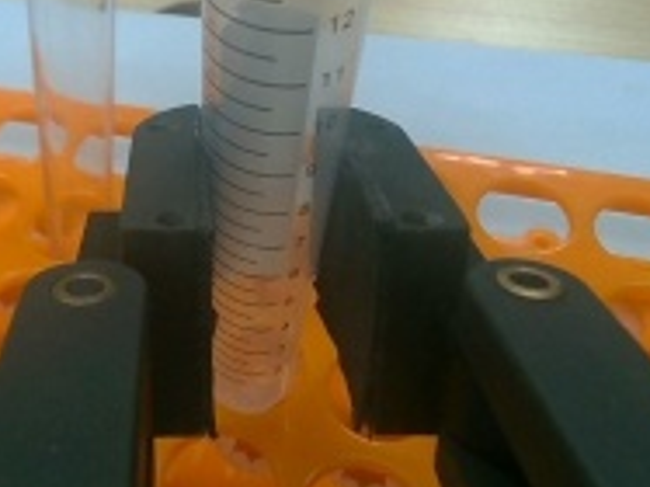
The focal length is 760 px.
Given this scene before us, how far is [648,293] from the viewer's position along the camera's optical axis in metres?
0.153

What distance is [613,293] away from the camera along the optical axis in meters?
0.152

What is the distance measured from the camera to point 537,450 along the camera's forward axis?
0.203 ft

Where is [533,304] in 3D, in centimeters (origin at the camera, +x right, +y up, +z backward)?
(1.9, -0.6, -7.5)

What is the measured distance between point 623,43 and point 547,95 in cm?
7.2

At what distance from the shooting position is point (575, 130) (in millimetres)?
249

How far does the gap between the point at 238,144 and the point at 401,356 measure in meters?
0.029

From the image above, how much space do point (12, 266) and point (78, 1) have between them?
0.060 meters

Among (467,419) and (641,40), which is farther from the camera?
(641,40)

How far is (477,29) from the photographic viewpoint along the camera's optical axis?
31.2 centimetres

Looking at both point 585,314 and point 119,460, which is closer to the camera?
point 119,460

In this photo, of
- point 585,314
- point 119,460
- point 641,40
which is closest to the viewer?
point 119,460

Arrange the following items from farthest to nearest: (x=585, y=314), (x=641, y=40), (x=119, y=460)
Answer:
(x=641, y=40) → (x=585, y=314) → (x=119, y=460)

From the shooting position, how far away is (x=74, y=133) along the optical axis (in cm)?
13.4

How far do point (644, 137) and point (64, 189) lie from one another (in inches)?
7.19

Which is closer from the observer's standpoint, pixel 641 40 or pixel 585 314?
pixel 585 314

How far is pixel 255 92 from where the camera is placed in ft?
0.217

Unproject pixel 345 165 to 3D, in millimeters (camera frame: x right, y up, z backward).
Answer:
(2, 8, -80)

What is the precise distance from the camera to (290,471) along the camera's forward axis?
12.5 cm

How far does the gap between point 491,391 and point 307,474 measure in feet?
0.202

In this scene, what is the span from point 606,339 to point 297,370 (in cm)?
5.8

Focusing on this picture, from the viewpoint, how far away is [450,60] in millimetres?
271

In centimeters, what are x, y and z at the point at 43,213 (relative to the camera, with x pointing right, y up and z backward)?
(-6.0, 0.6, -15.4)
